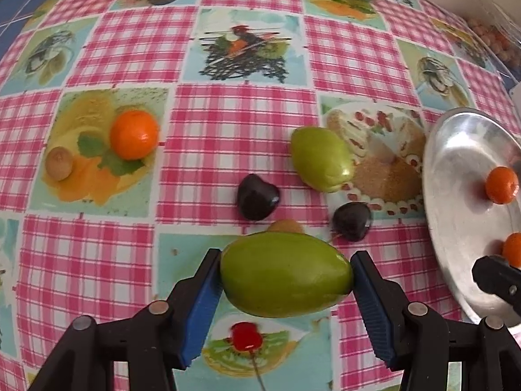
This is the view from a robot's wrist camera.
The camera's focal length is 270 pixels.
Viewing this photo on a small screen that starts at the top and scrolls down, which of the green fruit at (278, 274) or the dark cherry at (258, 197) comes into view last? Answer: the green fruit
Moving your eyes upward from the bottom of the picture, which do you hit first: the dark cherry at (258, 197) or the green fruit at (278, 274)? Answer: the green fruit
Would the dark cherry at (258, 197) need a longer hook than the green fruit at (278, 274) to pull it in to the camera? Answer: yes
